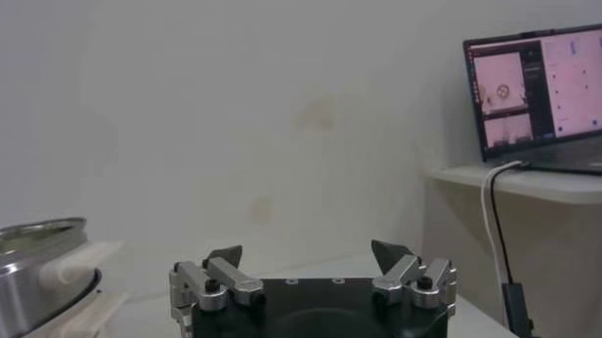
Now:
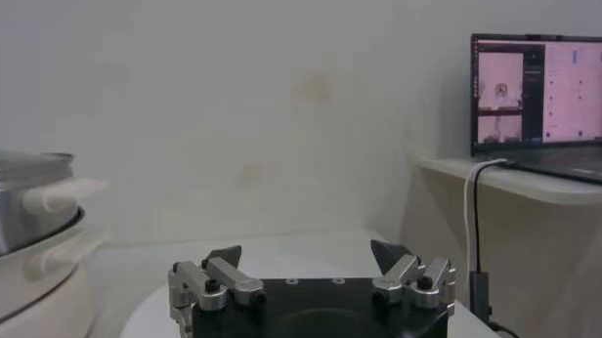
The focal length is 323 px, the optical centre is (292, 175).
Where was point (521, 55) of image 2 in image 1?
[517, 54]
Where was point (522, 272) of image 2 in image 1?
[559, 274]
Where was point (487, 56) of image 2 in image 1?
[482, 60]
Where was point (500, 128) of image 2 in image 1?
[509, 129]
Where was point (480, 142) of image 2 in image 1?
[490, 146]
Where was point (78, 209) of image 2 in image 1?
[95, 273]
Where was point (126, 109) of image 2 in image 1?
[135, 163]
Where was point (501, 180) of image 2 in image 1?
[516, 184]
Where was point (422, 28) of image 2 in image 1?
[413, 43]
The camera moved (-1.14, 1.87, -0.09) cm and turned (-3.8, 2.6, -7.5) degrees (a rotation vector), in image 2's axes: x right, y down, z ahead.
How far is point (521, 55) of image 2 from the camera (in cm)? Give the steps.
Match in image 1: (517, 54)
Lens distortion: small
Without the rotation = (517, 54) rotated by (3.8, -2.6, 7.5) degrees = (516, 63)
Disparity in y = 63 − 55 = 8 px, too small to triangulate
Depth by eye ≈ 71.5 cm
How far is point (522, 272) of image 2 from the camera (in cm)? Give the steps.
Match in image 1: (559, 274)
Lens distortion: small
Without the rotation = (559, 274) rotated by (3.8, -2.6, 7.5) degrees = (517, 279)
Disparity in y = 279 − 272 = 7 px, too small to triangulate
Depth by eye ≈ 83.6 cm
